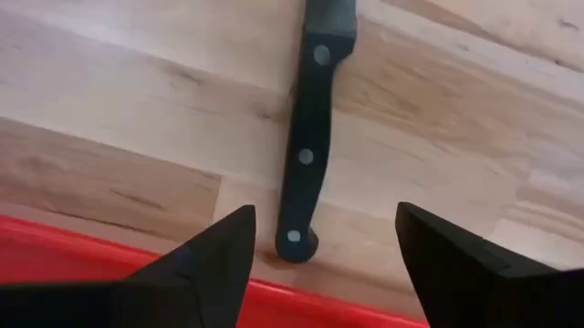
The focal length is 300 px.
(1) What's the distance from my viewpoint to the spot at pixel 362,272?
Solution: Its depth is about 160 mm.
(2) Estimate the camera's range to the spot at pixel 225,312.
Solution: 74 mm from the camera.
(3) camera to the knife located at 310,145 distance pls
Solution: Somewhere near 122 mm.
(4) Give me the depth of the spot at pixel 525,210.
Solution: Estimated at 144 mm.
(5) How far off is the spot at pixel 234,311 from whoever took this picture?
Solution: The spot at pixel 234,311 sits about 82 mm away.
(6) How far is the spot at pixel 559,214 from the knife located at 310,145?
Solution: About 130 mm, straight-line.
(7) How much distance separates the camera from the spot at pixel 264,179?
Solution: It's about 140 mm away.
